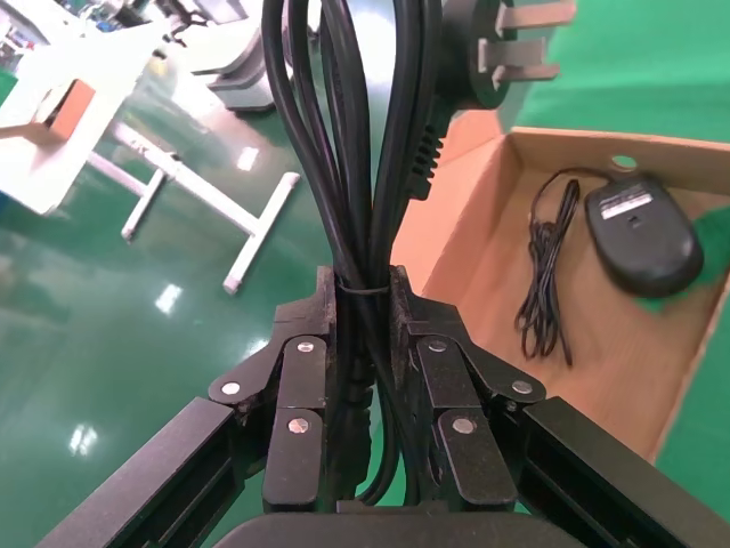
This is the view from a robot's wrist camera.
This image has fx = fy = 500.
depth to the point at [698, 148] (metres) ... 0.334
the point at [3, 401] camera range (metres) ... 2.122
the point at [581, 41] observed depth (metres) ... 0.475
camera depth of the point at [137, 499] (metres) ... 0.079
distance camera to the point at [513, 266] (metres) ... 0.421
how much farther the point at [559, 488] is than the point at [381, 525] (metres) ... 0.026
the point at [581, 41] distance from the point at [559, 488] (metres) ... 0.484
